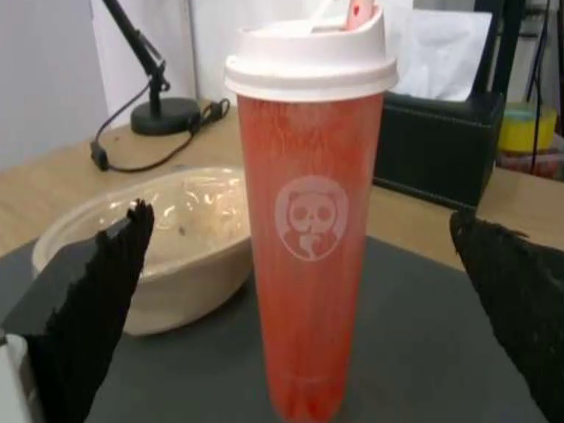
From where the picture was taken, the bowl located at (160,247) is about 0.34 metres away.
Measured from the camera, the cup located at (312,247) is 0.18 metres away.
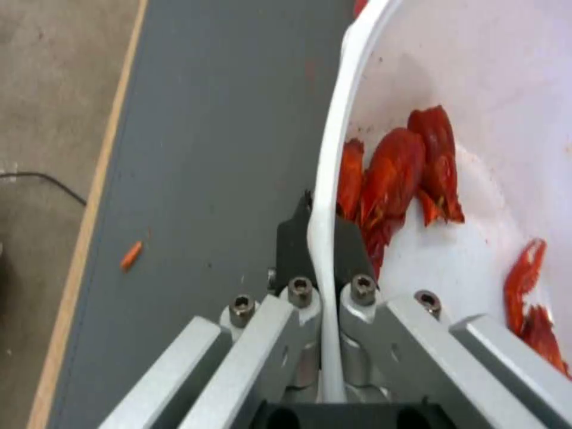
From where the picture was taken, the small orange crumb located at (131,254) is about 0.14 metres away.
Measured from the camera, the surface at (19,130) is 0.83 metres away.
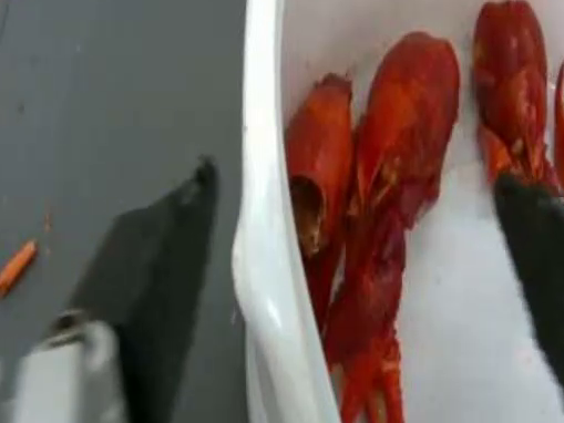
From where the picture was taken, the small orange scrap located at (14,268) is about 0.14 metres away.
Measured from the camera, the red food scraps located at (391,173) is 0.16 metres away.
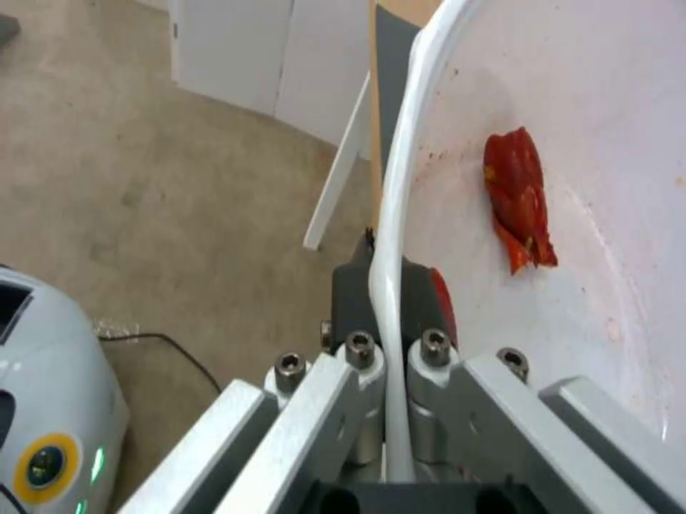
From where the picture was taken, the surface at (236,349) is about 1.01 metres away.
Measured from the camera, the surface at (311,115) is 1.49 metres away.
